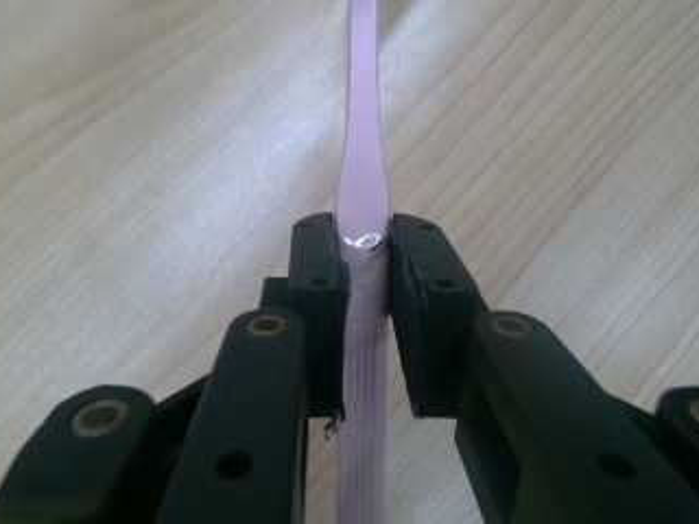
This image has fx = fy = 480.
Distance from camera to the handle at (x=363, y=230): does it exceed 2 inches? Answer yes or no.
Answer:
yes
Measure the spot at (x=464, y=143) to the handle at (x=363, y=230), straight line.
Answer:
~4.2 inches
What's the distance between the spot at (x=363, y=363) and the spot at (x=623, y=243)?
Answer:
roughly 5.7 inches
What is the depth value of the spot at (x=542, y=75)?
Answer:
The camera is 7.8 inches from the spot at (x=542, y=75).
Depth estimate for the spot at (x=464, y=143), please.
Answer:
Close to 7.5 inches.
